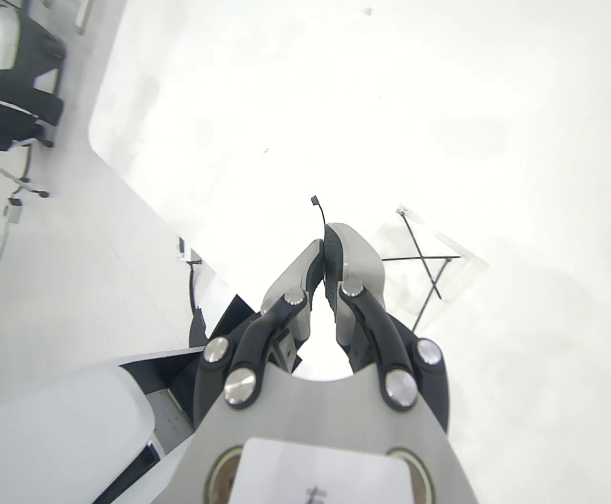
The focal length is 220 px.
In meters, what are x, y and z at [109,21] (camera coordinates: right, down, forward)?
(-1.649, -1.651, 1.618)

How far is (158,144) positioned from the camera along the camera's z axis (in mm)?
402

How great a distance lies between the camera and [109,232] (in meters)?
1.652

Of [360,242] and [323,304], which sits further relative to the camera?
[323,304]

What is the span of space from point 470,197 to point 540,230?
0.064 meters

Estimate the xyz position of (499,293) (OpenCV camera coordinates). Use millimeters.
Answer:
(173, 57, 209)

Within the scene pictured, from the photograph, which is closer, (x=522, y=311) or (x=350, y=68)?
(x=522, y=311)

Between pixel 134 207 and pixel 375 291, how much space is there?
6.513ft

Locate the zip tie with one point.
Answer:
(315,200)

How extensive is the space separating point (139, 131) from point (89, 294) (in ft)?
7.164

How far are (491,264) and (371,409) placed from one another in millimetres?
221

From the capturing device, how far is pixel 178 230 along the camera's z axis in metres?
0.385

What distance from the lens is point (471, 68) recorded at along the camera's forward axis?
21.4 centimetres

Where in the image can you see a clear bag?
(453,248)

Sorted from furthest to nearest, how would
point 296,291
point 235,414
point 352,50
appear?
point 352,50, point 296,291, point 235,414

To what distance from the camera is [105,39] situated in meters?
1.638

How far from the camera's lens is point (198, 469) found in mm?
44

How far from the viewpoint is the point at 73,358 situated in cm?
184.3

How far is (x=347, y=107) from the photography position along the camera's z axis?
0.867ft
